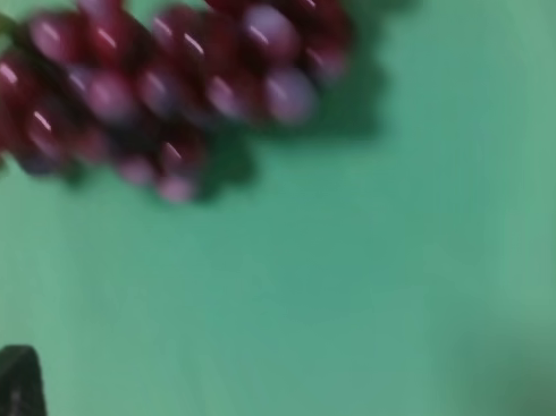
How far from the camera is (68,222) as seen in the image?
29.2 centimetres

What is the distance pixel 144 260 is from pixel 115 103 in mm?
79

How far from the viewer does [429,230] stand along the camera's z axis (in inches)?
10.74

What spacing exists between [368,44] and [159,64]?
9.3 cm

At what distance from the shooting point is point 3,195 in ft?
0.970

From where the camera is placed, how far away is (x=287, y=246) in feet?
0.918

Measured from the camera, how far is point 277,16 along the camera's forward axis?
0.236 metres

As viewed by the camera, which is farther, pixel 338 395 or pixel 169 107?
pixel 338 395

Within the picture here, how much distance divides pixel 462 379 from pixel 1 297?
194 mm

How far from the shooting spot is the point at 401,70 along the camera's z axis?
27.6cm

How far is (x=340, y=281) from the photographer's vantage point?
0.908 ft

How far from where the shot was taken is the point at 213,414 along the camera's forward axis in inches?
11.11

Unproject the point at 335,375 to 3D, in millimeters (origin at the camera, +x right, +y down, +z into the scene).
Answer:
(23, 67, 276)

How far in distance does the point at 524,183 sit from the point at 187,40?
141 millimetres

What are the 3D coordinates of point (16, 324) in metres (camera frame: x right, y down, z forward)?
(-0.111, 0.050, 0.294)

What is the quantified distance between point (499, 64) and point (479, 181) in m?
0.047

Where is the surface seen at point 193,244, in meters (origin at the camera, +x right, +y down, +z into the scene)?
(-0.035, 0.015, 0.285)

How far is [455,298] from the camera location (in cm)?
27.1

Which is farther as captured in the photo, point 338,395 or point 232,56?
point 338,395

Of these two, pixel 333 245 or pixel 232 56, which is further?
pixel 333 245

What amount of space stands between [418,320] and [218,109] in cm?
11.5
